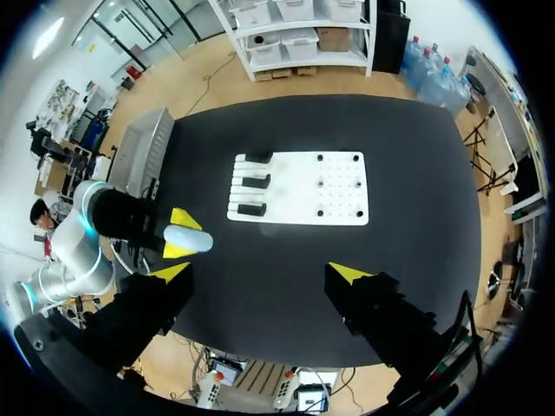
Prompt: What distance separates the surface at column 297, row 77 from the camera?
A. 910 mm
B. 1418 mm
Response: B. 1418 mm

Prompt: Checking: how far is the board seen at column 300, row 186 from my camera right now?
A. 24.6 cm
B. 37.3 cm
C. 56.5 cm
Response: B. 37.3 cm

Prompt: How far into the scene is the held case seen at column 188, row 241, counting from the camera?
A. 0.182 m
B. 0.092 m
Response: A. 0.182 m

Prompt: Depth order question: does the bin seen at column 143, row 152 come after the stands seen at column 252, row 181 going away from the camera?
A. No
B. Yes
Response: B. Yes

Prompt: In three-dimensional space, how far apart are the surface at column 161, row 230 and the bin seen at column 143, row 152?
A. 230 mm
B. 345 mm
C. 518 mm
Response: B. 345 mm

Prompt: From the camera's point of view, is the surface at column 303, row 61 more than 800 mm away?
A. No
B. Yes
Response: B. Yes

